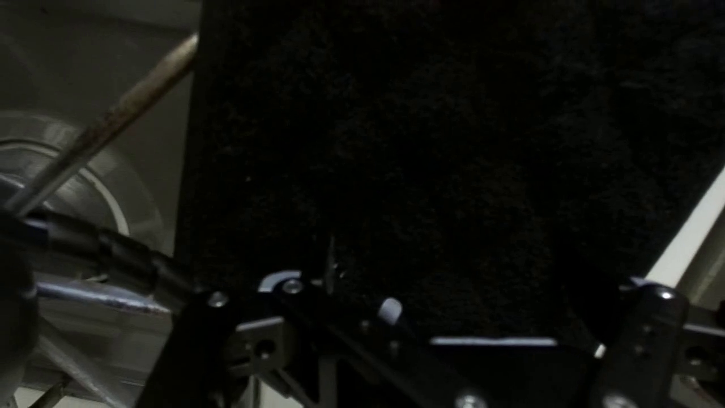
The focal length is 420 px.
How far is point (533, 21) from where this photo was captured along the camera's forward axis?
12.5 centimetres

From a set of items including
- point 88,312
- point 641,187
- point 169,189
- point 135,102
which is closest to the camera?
point 135,102

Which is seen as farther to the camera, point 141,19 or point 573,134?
point 141,19

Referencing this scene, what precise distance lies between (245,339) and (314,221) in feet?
0.215

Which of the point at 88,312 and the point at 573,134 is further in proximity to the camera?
the point at 88,312

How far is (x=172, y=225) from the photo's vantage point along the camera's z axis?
0.205 m

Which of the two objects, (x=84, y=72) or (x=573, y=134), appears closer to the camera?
(x=573, y=134)

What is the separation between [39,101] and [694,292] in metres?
0.294

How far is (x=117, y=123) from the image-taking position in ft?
0.414

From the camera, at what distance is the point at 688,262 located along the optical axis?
173 millimetres

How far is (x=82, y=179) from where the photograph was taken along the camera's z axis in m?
0.191

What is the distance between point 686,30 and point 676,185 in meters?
0.050

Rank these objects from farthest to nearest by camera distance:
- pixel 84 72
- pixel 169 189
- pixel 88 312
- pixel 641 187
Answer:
pixel 88 312 > pixel 169 189 > pixel 84 72 > pixel 641 187

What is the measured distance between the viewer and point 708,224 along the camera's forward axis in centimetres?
16.5

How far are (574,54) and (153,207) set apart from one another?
188 mm

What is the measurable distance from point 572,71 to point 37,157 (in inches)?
8.77

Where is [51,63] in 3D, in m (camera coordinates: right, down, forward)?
(-0.130, -0.059, 0.173)

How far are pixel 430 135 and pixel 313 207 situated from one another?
1.96 inches

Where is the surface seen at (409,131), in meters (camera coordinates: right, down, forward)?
(0.015, -0.025, 0.141)

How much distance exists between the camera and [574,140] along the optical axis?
0.139 metres

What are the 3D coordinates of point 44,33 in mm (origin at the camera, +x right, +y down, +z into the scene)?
(-129, -69, 167)

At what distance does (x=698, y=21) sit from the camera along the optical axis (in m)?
0.123

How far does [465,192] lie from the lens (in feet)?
0.488
